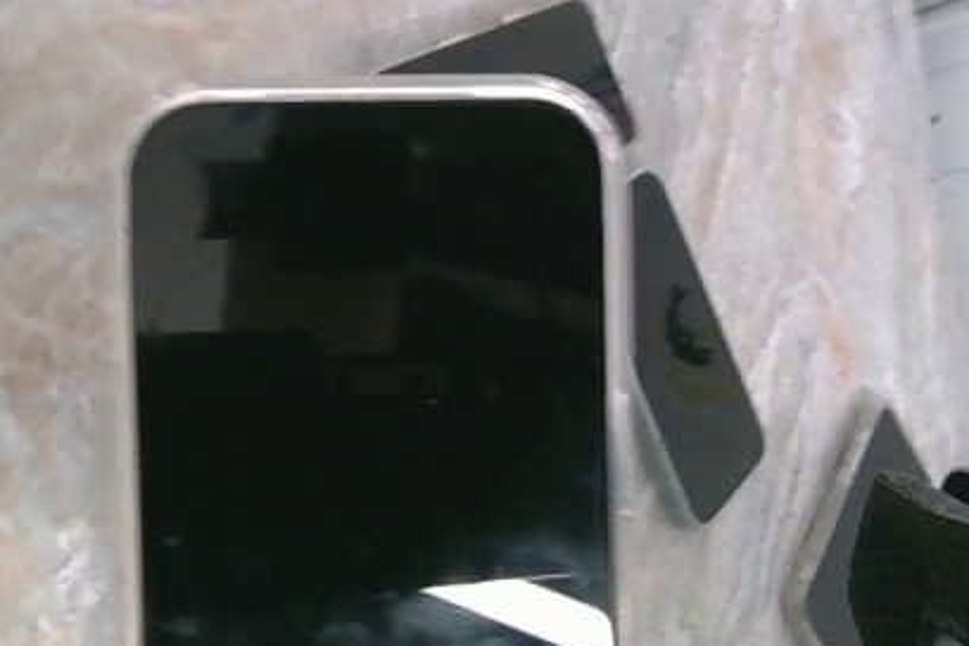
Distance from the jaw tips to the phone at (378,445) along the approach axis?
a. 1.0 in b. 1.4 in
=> b.
